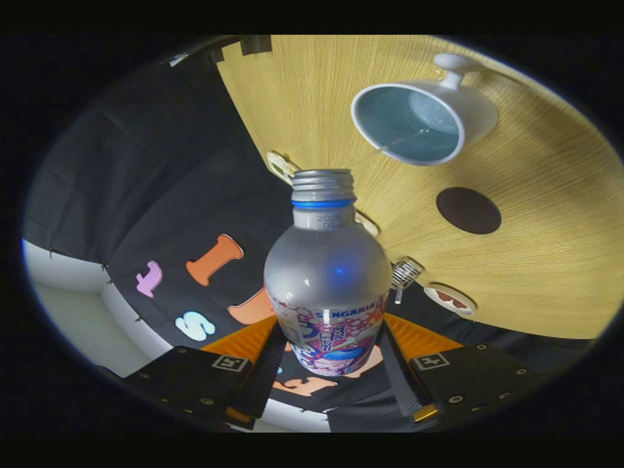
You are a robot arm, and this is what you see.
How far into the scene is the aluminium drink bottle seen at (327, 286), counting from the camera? 80 mm
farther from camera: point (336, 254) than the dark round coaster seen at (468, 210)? no
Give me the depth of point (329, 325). 86 mm
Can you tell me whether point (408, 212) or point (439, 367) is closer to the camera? point (439, 367)
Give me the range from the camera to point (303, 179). 86 mm
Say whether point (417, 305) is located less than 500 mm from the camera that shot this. no
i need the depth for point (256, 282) 674 mm
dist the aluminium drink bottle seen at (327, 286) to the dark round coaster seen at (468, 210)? 200 mm
